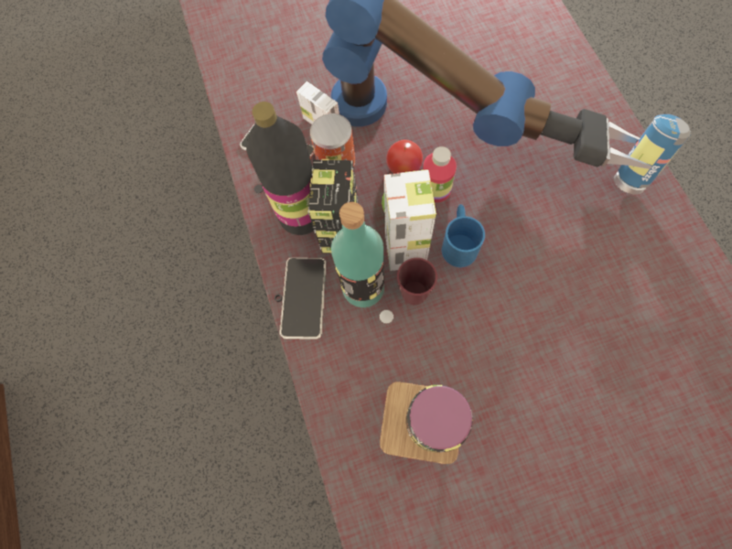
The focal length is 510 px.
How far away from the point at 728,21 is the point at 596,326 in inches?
74.81

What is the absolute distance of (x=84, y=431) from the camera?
63.62 inches

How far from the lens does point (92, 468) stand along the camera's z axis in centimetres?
157.7

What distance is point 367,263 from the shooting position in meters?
0.725

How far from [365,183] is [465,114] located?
0.252 meters

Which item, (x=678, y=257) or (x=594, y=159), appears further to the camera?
(x=678, y=257)

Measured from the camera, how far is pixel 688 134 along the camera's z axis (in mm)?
826

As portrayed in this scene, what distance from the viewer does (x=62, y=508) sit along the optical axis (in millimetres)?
1544

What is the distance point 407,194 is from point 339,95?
1.278 feet

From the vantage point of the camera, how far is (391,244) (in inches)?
32.05

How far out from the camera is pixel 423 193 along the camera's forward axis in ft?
2.415

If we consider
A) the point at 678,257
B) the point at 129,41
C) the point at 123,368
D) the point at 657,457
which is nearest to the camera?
the point at 657,457

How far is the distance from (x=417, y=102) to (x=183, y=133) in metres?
1.242

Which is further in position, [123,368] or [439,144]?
[123,368]

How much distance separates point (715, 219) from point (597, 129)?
1193 mm

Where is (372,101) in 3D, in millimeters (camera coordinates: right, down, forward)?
(14, -343, 1012)

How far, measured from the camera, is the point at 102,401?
1645 millimetres

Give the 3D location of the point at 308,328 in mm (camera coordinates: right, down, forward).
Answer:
(-100, 93, 893)

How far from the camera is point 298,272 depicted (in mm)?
928

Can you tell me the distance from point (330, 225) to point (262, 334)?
37.48 inches

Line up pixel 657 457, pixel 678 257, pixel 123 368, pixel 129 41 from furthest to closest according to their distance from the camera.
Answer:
pixel 129 41
pixel 123 368
pixel 678 257
pixel 657 457

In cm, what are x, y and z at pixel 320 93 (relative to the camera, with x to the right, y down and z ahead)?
(-8.5, -34.1, 96.5)

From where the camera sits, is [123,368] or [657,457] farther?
[123,368]
